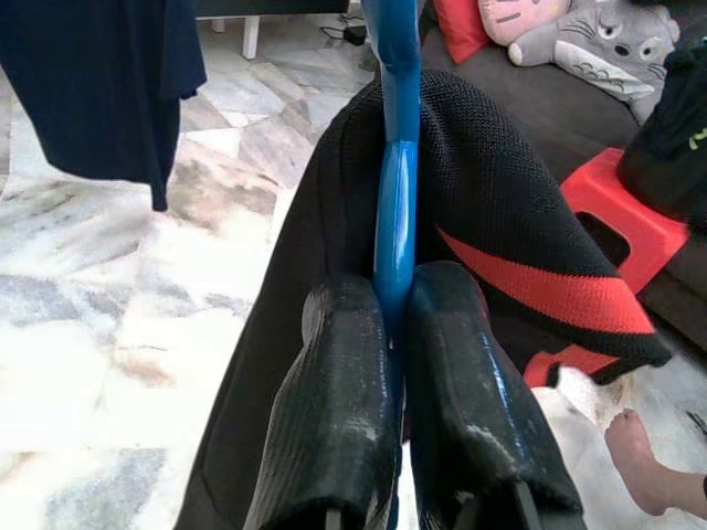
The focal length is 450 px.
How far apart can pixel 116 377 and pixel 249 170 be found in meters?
0.695

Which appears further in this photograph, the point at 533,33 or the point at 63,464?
the point at 533,33

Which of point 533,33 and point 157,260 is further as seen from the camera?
point 533,33

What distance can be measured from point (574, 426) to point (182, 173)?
47.28 inches

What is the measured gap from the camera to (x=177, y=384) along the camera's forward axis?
855mm

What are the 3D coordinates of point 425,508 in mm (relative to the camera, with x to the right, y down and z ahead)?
(10, 35, 64)

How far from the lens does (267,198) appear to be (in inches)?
49.17

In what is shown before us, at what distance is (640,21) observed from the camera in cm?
123.1

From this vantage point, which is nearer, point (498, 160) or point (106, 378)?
point (498, 160)

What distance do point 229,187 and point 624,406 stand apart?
1213 mm

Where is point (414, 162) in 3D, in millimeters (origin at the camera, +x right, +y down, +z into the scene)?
(12, -22, 95)

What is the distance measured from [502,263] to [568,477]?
57mm

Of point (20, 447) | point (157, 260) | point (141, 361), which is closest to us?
point (20, 447)

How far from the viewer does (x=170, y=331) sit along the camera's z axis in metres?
0.917

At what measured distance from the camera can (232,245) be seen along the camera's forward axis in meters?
1.105

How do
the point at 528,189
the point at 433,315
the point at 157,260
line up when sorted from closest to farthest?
the point at 433,315 → the point at 528,189 → the point at 157,260

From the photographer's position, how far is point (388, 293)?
0.295ft

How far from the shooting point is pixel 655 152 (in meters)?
0.894

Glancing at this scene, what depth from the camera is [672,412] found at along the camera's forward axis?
3.867 ft

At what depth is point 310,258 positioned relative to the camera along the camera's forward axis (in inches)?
4.58

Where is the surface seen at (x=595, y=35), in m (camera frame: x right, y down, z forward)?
(0.688, -0.666, 1.268)

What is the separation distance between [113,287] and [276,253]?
0.961 metres

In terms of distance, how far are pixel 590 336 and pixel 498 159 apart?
0.051 metres
